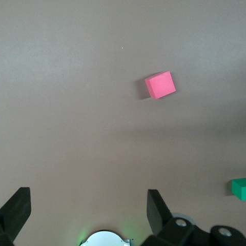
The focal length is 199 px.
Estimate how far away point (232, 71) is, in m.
0.595
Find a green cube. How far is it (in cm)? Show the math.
Location: (243, 189)
Opposite edges: (244, 178), (244, 200)
Size in pixels = 200 - 178 = 22 px
Actual size ≈ 7.2 cm
Distance from the camera = focal length * actual size / size in pixels = 199 * 7.2 / 22 = 65.1 cm
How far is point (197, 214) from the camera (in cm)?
71.1
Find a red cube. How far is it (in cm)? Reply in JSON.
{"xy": [160, 84], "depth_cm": 54.9}
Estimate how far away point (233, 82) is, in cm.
60.3
